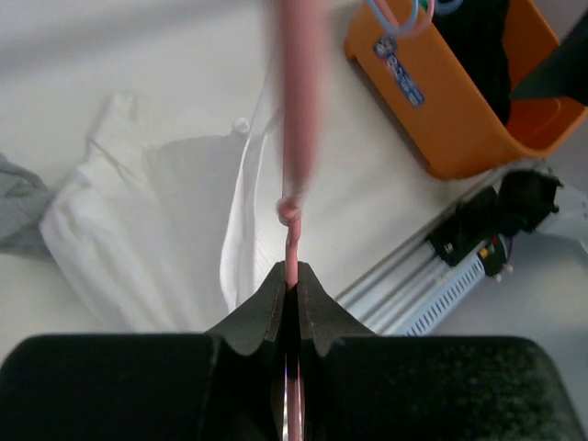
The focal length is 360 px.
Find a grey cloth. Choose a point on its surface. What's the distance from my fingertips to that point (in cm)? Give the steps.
Where the fingertips would meet: pixel (291, 267), depth ≈ 14.9 cm
Grey cloth: pixel (25, 197), depth ≈ 36.1 cm
Forward = object depth − fingertip depth = 36.1 − 14.9 = 21.2 cm
Right of the fingertips ≈ -27.2 cm
Down from the fingertips ≈ -4.6 cm
Total distance = √(forward² + right² + down²) = √(21.2² + (-27.2)² + (-4.6)²) = 34.8 cm
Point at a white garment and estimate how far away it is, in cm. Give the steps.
Pixel: (148, 229)
Edge pixels: (50, 208), (253, 223)
Size in the image = √((253 − 50)² + (223 − 208)²) = 204 px
Actual size ≈ 23.0 cm
Distance = focal length × actual size ÷ size in the image = 360 × 23.0 ÷ 204 = 40.6 cm
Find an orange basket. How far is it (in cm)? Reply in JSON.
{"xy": [442, 109], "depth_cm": 54.1}
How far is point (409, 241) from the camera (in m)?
0.583
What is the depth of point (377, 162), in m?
0.597
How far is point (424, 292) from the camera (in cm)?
56.8
